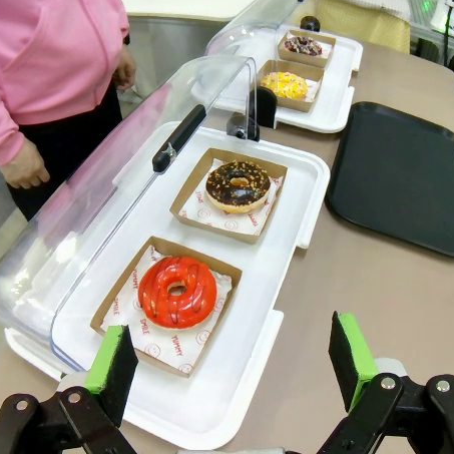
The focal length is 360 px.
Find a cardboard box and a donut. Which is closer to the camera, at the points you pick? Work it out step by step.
Cardboard box: at (276, 170), depth ≈ 55.6 cm
Donut: at (168, 308), depth ≈ 39.8 cm
Comparison: 39.8 < 55.6
Answer: donut
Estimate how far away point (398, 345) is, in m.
0.389
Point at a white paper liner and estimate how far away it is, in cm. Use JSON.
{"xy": [177, 348], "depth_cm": 40.3}
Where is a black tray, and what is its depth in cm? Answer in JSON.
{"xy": [400, 177], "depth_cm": 56.4}
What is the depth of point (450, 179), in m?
0.560
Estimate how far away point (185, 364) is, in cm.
39.0
